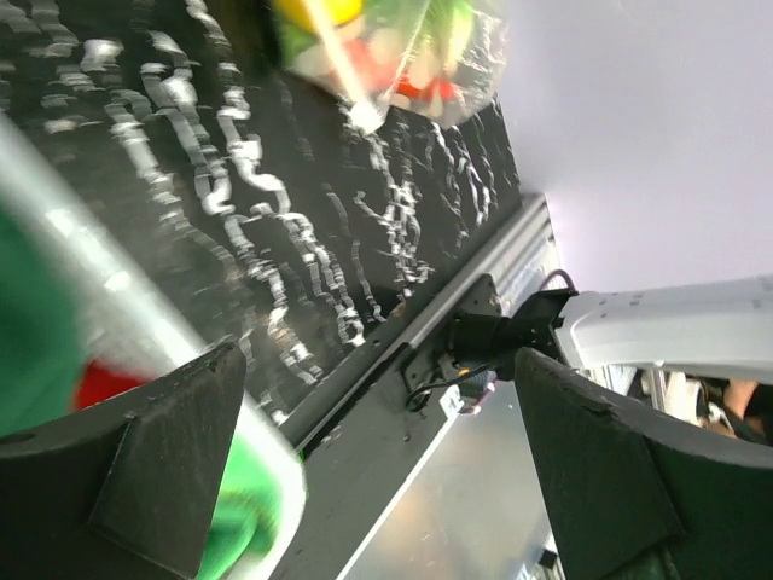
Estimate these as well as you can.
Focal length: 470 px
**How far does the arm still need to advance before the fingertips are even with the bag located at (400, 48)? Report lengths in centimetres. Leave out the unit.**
30.5

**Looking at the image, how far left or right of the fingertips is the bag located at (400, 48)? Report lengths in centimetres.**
right: 0.9

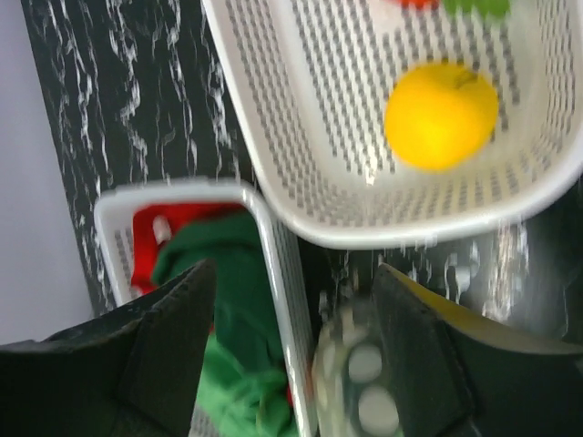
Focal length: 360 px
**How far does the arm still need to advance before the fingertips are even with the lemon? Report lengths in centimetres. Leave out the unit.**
12.6

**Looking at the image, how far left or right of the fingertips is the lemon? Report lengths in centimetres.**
right: 10.1

